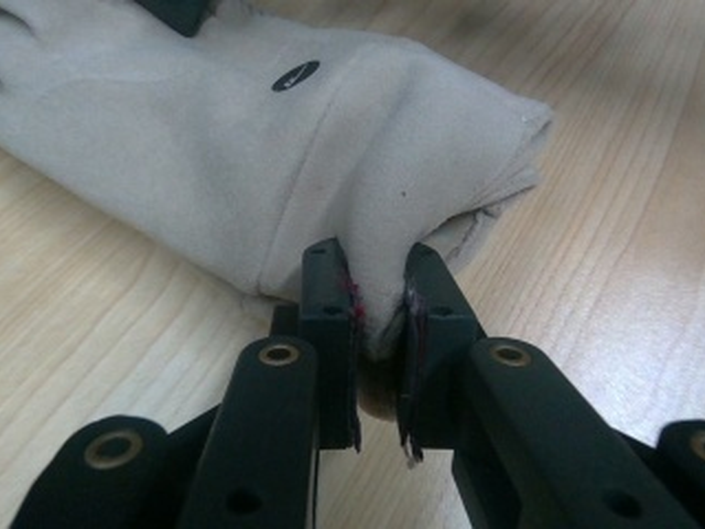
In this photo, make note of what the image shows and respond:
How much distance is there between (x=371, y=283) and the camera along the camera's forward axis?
9.5 centimetres

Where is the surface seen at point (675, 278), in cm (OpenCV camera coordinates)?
(9.1, 0.4, 14.1)

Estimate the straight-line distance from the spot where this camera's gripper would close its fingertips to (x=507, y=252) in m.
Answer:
0.056

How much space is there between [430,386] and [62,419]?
108 millimetres

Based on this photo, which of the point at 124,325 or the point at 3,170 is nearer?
the point at 124,325

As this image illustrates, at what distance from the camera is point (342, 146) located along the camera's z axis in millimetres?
107

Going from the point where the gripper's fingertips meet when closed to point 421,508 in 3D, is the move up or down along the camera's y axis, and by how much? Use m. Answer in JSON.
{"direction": "down", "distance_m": 0.052}

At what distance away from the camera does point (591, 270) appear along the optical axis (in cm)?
14.3

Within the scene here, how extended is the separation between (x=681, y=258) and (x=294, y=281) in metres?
0.114

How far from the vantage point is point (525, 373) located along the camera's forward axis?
6.9cm

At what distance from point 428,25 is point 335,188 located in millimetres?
117

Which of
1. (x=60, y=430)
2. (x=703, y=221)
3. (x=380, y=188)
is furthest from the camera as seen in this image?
(x=703, y=221)

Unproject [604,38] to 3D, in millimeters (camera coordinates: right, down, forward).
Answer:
(93, -84, 182)

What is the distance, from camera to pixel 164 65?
14.5 centimetres

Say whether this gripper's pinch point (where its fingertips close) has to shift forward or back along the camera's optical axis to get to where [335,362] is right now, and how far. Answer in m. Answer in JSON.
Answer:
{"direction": "back", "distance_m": 0.037}

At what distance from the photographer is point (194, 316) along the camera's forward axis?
0.458 ft

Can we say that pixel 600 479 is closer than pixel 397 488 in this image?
Yes

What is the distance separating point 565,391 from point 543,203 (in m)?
0.099

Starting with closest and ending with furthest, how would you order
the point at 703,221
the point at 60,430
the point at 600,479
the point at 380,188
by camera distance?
1. the point at 600,479
2. the point at 380,188
3. the point at 60,430
4. the point at 703,221

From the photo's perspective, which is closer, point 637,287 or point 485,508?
point 485,508

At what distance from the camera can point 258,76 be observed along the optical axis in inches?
5.46

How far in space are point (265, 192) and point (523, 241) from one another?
0.267ft

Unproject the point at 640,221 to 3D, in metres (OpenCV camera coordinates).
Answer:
(0.086, -0.013, 0.149)

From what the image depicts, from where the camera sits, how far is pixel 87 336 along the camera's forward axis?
138mm

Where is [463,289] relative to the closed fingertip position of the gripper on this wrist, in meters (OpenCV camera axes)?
(0.030, 0.000, 0.027)

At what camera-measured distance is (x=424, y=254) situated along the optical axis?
9.9 cm

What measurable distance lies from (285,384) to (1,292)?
13.0cm
